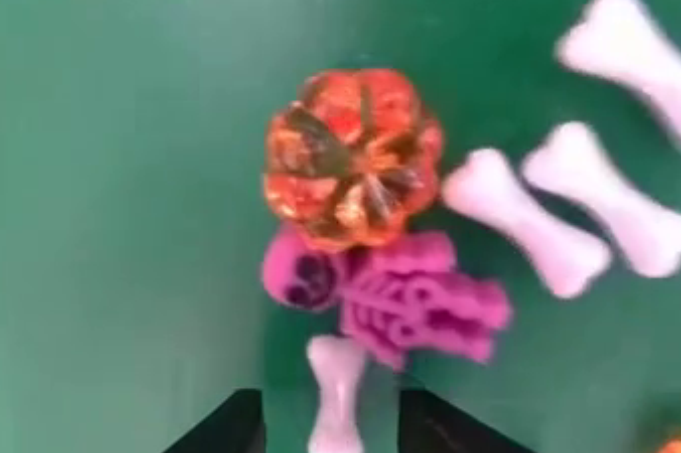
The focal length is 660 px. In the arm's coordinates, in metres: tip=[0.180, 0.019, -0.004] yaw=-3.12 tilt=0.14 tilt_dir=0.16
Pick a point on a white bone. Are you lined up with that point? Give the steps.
White bone: pixel (337, 403)
Spot straight below the gripper: (331, 415)
Error right in the picture ≈ 0.001 m
Error up in the picture ≈ 0.002 m
Picture right, in the arm's axes = (cos(yaw), sin(yaw)) = (cos(-3.12), sin(-3.12)) = (-1.000, -0.022)
Picture up, in the arm's axes = (-sin(yaw), cos(yaw)) = (0.022, -1.000)
Move = error right × picture right + error up × picture up = 0.001 × (-1.000, -0.022) + 0.002 × (0.022, -1.000) = (-0.001, -0.002) m
New position = tip + move = (0.180, 0.019) + (-0.001, -0.002) = (0.179, 0.017) m
Distance to move = √((-0.001)² + (-0.002)²) = 0.002 m
Lined up (within 0.02 m)? 0.002 < 0.02, so yes
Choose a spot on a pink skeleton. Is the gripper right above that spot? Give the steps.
Pink skeleton: pixel (401, 303)
Spot straight below the gripper: (331, 415)
Error right in the picture ≈ 0.010 m
Error up in the picture ≈ 0.023 m
Picture right, in the arm's axes = (cos(yaw), sin(yaw)) = (cos(-3.12), sin(-3.12)) = (-1.000, -0.022)
Picture up, in the arm's axes = (-sin(yaw), cos(yaw)) = (0.022, -1.000)
Move = error right × picture right + error up × picture up = 0.010 × (-1.000, -0.022) + 0.023 × (0.022, -1.000) = (-0.009, -0.023) m
New position = tip + move = (0.180, 0.019) + (-0.009, -0.023) = (0.171, -0.004) m
Distance to move = √((-0.009)² + (-0.023)²) = 0.025 m
Lined up (within 0.02 m)? 0.025 ≥ 0.02, so no
